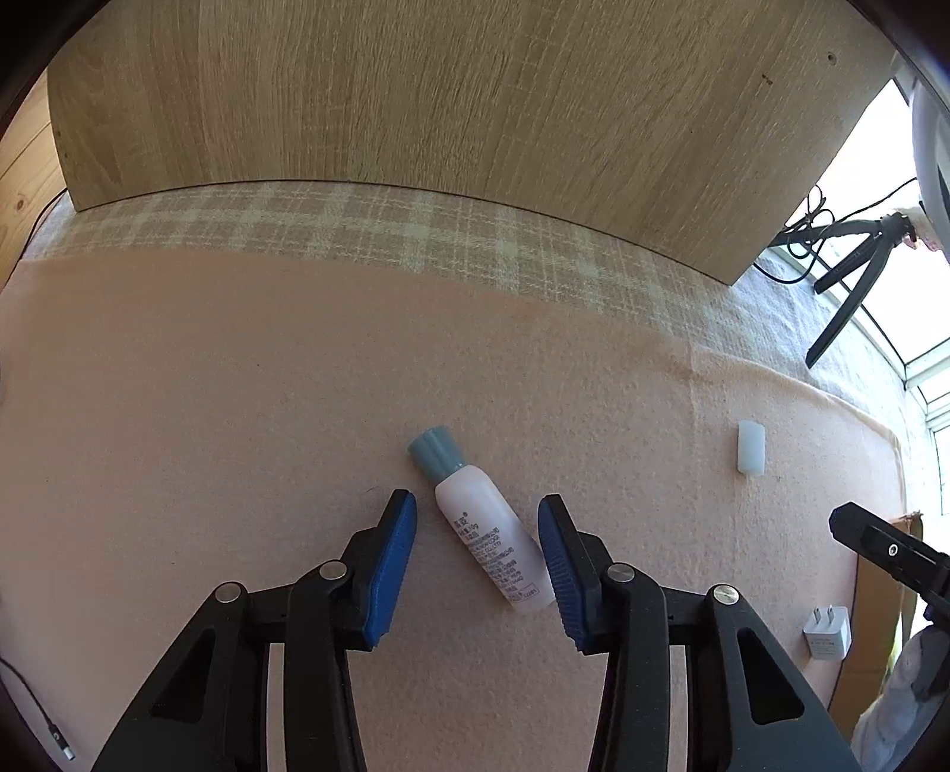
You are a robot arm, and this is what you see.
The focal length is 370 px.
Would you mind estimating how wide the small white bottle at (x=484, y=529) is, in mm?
21 mm
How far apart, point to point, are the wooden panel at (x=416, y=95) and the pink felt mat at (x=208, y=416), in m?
0.180 m
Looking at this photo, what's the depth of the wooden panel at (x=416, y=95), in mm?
136 mm
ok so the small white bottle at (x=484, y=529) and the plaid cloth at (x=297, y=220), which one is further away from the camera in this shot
the plaid cloth
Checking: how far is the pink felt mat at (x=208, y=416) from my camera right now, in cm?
12.2 cm
